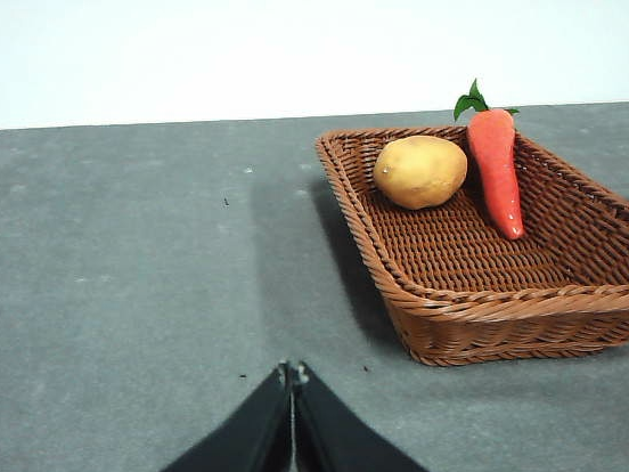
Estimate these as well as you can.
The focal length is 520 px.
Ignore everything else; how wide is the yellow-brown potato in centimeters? About 7.9 centimeters across.
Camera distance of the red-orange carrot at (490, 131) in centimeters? Approximately 45.9 centimeters.
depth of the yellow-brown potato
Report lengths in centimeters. It's 43.2 centimeters away.
